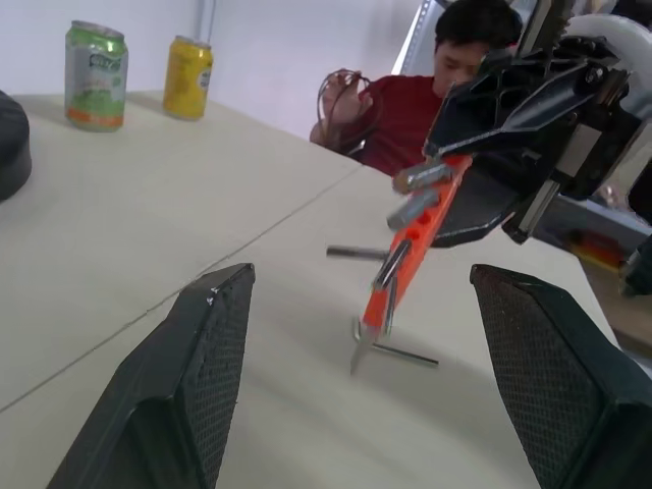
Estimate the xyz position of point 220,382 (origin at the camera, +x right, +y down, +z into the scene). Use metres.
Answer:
(-0.019, 0.025, 0.074)

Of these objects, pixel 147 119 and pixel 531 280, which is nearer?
pixel 531 280

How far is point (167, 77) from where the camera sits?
58.3 centimetres

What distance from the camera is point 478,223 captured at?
0.444ft

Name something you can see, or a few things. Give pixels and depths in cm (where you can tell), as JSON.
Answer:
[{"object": "holder", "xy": [408, 255], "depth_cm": 10.9}, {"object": "red shirt", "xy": [408, 122]}]

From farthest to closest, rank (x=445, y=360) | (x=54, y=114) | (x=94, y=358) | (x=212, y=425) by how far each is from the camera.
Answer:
(x=54, y=114) → (x=445, y=360) → (x=94, y=358) → (x=212, y=425)

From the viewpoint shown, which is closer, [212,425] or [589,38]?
[212,425]

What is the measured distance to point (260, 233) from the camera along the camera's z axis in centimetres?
38.8

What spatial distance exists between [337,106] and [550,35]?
939 mm

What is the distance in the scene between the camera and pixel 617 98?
0.13 metres

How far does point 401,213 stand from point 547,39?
0.09 meters

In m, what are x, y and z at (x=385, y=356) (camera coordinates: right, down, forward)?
(0.043, 0.079, 0.291)

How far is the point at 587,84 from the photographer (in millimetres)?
126

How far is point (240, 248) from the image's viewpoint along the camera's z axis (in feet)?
1.17

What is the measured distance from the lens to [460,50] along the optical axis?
89.2 cm

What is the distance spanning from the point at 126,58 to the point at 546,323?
1.729ft

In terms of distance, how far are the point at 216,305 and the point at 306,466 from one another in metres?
0.16

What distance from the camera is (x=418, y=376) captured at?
284mm
